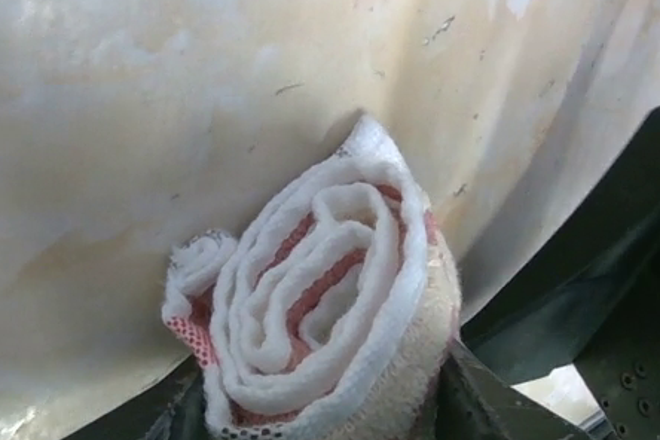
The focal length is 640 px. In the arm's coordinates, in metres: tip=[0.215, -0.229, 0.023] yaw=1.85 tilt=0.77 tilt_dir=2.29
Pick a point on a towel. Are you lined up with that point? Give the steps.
Towel: at (311, 306)
Where the gripper would land, going straight down: (282, 312)
Offset right in the picture ~ -0.012 m (measured parallel to the ground, though from here the point appears right of the landing spot)
Offset up in the picture ~ 0.023 m
Picture right, in the arm's axes = (cos(yaw), sin(yaw)) = (cos(1.85), sin(1.85)) = (-0.276, 0.961)
Picture up, in the arm's axes = (-sin(yaw), cos(yaw)) = (-0.961, -0.276)
Move = offset right * picture right + offset up * picture up = -0.012 * (-0.276, 0.961) + 0.023 * (-0.961, -0.276) = (-0.019, -0.018) m
Target = tip + move = (0.215, -0.229) + (-0.019, -0.018) = (0.196, -0.247) m
Length of the move = sqrt((-0.019)**2 + (-0.018)**2) = 0.026 m
Lined up (within 0.02 m)? 0.026 >= 0.02, so no
